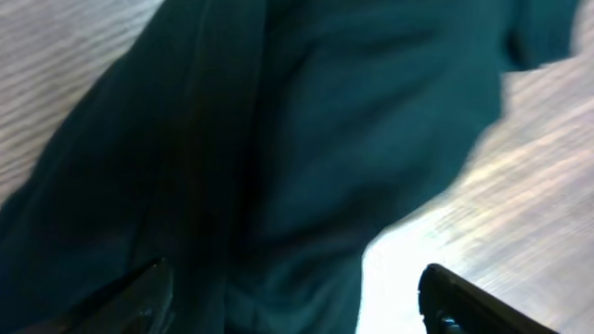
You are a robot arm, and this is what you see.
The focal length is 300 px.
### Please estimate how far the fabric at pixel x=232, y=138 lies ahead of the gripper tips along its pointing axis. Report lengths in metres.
Still 0.07 metres.

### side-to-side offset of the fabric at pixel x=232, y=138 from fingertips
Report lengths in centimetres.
Best guess: 3 centimetres left.

